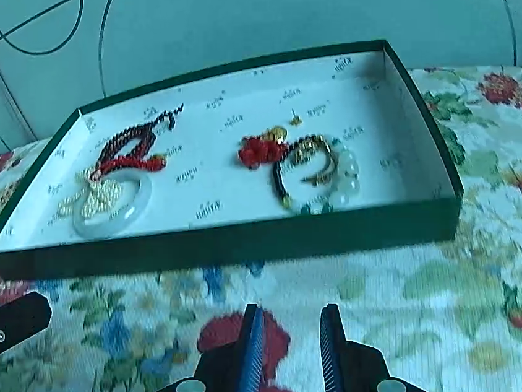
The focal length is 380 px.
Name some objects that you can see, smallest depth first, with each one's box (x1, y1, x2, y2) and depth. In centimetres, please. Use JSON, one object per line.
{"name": "white jade bangle", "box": [283, 138, 360, 214], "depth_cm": 23.1}
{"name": "white jade bangle", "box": [72, 168, 153, 240], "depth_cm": 25.5}

